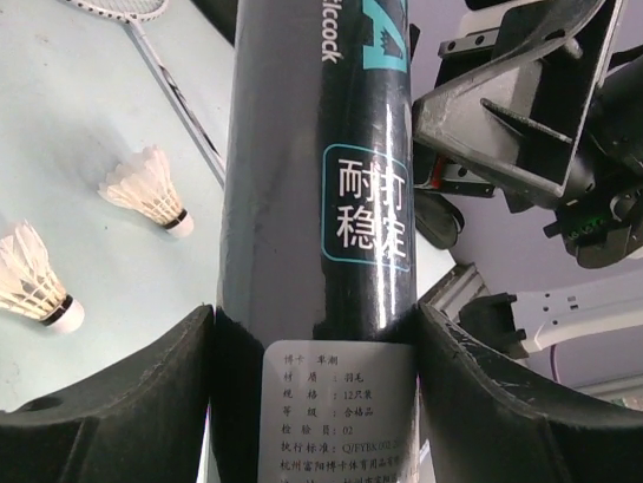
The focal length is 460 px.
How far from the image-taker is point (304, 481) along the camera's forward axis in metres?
0.110

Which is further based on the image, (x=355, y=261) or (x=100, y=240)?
(x=100, y=240)

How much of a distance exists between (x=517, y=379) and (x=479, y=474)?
0.064 feet

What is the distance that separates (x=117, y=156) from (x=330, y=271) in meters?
0.378

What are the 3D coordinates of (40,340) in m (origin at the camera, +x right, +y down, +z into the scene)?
(-0.200, 0.071, 0.325)

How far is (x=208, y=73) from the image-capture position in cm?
57.8

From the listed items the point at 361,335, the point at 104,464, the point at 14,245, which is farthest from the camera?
the point at 14,245

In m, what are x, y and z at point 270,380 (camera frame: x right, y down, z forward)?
(-0.013, 0.036, 0.117)

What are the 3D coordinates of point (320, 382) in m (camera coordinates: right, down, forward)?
(0.000, 0.035, 0.115)

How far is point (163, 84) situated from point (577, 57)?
0.433 m

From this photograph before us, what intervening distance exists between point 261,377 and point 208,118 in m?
0.476

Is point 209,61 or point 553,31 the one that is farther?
point 209,61

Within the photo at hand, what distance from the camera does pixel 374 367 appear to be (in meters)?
0.120

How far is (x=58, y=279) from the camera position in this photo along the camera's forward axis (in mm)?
327

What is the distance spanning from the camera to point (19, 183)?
36.1 centimetres

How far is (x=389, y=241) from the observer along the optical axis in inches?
5.23

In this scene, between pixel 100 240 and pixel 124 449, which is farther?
pixel 100 240

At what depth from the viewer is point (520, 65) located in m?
0.193

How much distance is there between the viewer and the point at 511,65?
19.0 centimetres

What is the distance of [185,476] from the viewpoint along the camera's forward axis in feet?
0.344

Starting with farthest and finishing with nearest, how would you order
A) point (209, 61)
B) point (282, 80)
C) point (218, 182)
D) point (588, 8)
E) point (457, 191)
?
point (209, 61) > point (218, 182) > point (457, 191) > point (588, 8) > point (282, 80)

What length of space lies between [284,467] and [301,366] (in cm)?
2.4

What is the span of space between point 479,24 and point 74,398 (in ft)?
0.952
